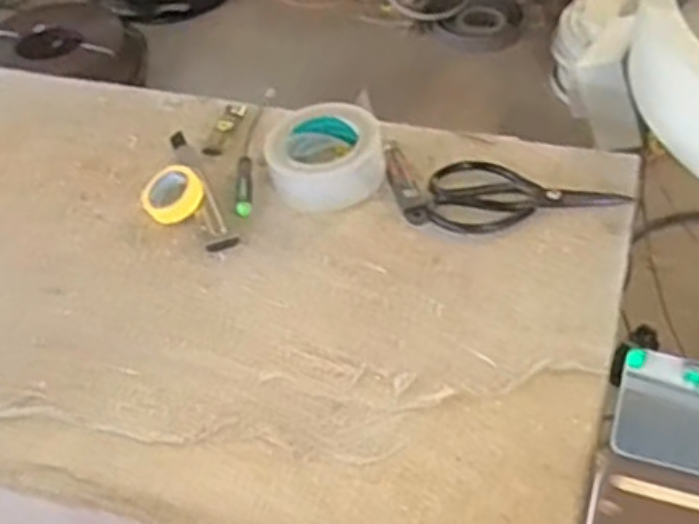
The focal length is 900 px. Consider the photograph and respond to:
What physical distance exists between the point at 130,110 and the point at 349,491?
0.549m

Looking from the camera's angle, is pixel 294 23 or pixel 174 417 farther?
pixel 294 23

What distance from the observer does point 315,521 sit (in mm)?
641

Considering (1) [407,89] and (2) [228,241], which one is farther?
(1) [407,89]

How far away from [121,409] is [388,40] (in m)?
2.223

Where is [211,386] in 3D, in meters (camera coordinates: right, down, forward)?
(-0.111, 0.100, 0.730)

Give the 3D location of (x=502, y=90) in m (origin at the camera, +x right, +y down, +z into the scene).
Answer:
(0.463, -0.519, 2.719)

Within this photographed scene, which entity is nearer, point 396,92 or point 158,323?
point 158,323

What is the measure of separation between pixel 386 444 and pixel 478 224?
25.4 centimetres

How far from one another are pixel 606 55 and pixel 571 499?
618mm

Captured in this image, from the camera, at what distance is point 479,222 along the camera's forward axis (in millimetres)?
841

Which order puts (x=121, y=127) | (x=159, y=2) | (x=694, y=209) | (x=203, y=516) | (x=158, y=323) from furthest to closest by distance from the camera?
(x=159, y=2)
(x=694, y=209)
(x=121, y=127)
(x=158, y=323)
(x=203, y=516)

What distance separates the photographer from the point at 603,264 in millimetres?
794

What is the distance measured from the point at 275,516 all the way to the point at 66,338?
255 mm

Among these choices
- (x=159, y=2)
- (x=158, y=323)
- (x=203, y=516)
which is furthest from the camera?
(x=159, y=2)

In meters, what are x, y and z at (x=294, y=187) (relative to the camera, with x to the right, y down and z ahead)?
(-0.053, -0.072, 0.871)

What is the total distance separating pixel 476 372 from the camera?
0.715 metres

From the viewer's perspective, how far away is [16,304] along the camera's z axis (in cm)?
80.2

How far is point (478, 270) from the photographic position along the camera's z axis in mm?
799

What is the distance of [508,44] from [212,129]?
190.4cm

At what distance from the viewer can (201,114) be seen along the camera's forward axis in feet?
3.284

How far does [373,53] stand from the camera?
9.133ft

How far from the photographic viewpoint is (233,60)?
9.152 feet
